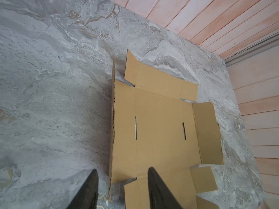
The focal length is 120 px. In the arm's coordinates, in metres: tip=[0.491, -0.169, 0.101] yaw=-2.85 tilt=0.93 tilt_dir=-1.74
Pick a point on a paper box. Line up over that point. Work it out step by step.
Paper box: at (159, 115)
Going straight down, the gripper lands at: (93, 163)
Offset right in the image ≈ 0.136 m
Offset up in the image ≈ 0.080 m
Image right, in the arm's axes = (cos(yaw), sin(yaw)) = (cos(-2.85), sin(-2.85)) = (-0.958, -0.287)
Image up, in the arm's axes = (-sin(yaw), cos(yaw)) = (0.287, -0.958)
Move = offset right × image right + offset up × image up = 0.136 × (-0.958, -0.287) + 0.080 × (0.287, -0.958) = (-0.107, -0.116) m
New position = tip + move = (0.491, -0.169) + (-0.107, -0.116) = (0.384, -0.285) m
Distance to move = √((-0.107)² + (-0.116)²) = 0.158 m
Lined up before moving (within 0.02 m)? 0.158 ≥ 0.02, so no
